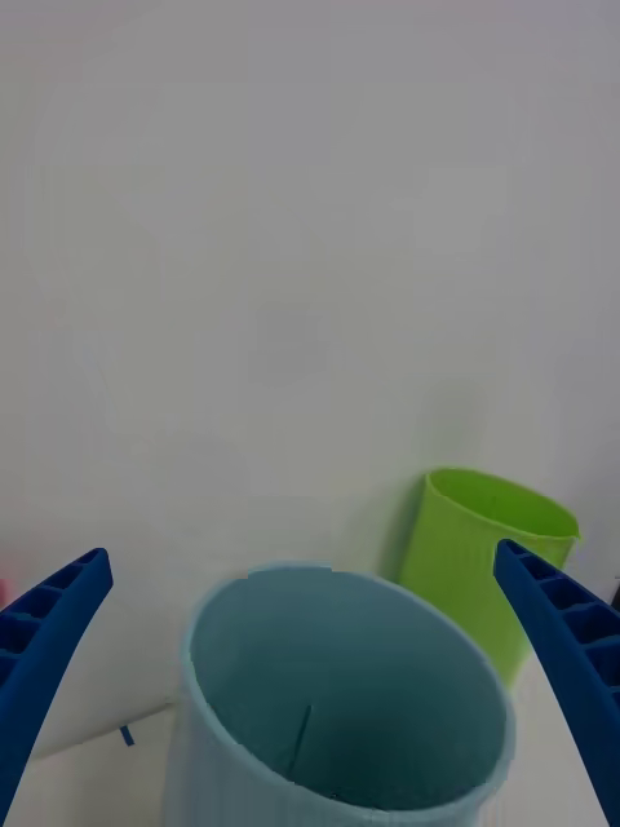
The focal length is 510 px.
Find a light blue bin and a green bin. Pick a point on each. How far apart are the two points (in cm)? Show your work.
Light blue bin: at (283, 695), depth ≈ 34.2 cm
Green bin: at (451, 556), depth ≈ 51.0 cm
Difference in the image plane ≈ 16.8 cm
Depth difference = 51.0 - 34.2 = 16.8 cm
Distance = sqrt(difference in the image plane^2 + depth difference^2) = sqrt(16.8^2 + 16.8^2) = 23.8 cm
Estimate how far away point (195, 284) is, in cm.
34.1
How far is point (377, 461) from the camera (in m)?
0.52
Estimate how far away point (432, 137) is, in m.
0.41
